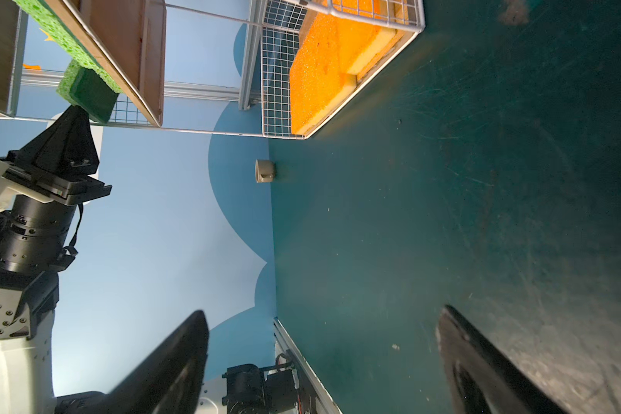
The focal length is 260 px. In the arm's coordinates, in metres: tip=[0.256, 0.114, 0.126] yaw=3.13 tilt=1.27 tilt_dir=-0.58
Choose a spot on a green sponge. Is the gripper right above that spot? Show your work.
Green sponge: pixel (82, 88)
Where the gripper would land: (532, 279)
Gap right in the picture ≈ -0.292 m
Gap up in the picture ≈ 0.161 m
Picture right, in the arm's axes = (cos(yaw), sin(yaw)) = (cos(3.13), sin(3.13)) = (-1.000, 0.012)
Picture up, in the arm's axes = (-sin(yaw), cos(yaw)) = (-0.012, -1.000)
Move = gap right × picture right + gap up × picture up = -0.292 × (-1.000, 0.012) + 0.161 × (-0.012, -1.000) = (0.290, -0.165) m
Target = tip + move = (0.256, 0.114) + (0.290, -0.165) = (0.546, -0.051) m
Length of the move = √(0.290² + (-0.165)²) = 0.334 m
Lined up (within 0.02 m)? 0.334 ≥ 0.02, so no
